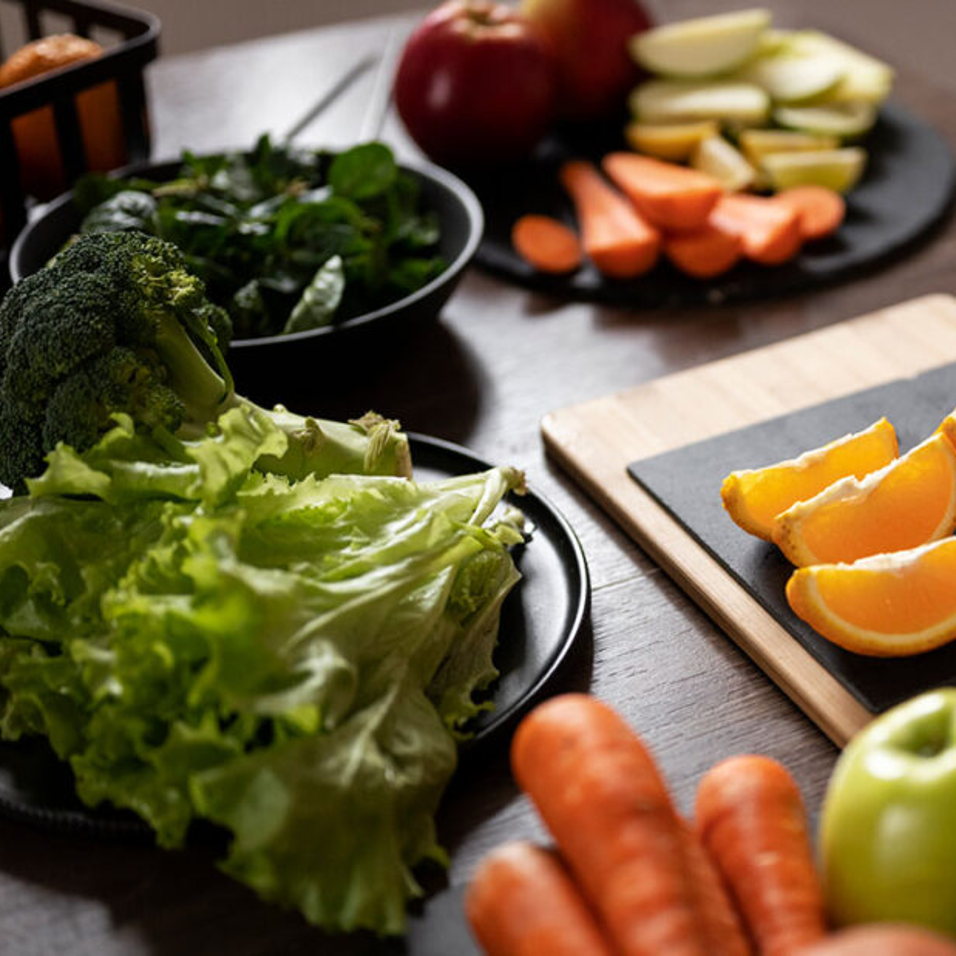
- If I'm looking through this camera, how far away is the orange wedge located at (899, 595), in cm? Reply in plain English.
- I'd estimate 78.8 centimetres.
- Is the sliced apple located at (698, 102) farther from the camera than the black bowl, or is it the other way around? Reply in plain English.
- I'd go with the sliced apple.
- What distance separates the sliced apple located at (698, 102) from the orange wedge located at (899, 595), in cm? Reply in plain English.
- 45.6 centimetres or so.
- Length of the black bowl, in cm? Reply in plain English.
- 19.8 centimetres, roughly.
